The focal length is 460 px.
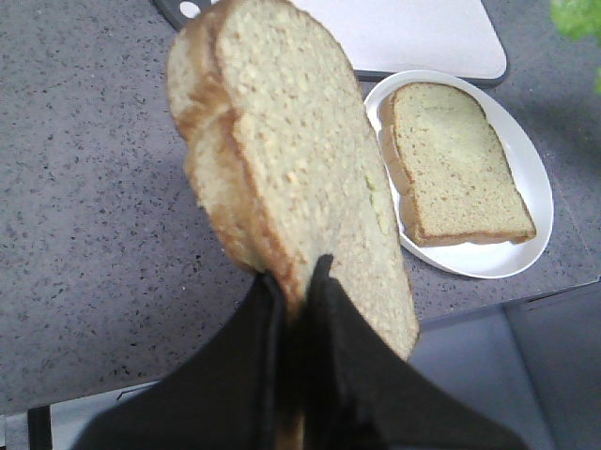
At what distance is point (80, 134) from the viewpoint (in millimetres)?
282

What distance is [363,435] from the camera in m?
0.060

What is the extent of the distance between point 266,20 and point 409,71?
285mm

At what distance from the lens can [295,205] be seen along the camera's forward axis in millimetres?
117

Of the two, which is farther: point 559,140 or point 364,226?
point 559,140

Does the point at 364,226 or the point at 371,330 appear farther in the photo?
the point at 364,226

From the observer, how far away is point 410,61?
1.372 feet

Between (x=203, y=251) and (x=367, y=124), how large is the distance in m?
0.148

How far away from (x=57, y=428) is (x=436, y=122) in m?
0.321

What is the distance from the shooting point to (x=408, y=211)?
331 millimetres

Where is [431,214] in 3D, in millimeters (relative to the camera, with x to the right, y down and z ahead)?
(92, 7, 328)

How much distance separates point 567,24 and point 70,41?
0.996ft

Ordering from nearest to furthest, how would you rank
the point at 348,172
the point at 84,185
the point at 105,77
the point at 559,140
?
the point at 348,172 < the point at 84,185 < the point at 105,77 < the point at 559,140

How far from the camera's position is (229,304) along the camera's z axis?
0.899 feet

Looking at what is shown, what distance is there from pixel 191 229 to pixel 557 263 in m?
0.304

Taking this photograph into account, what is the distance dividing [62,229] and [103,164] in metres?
0.046

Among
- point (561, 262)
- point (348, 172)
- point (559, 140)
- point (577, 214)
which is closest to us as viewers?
point (348, 172)

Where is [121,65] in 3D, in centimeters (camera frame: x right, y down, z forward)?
(-12.1, -9.4, 31.3)

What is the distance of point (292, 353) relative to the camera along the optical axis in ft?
0.356

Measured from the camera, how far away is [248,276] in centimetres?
28.6

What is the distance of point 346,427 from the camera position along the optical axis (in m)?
0.068

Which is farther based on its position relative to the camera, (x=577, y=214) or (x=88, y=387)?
(x=577, y=214)

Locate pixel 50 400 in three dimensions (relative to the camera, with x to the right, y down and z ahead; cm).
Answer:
(-12.1, 9.5, 22.3)
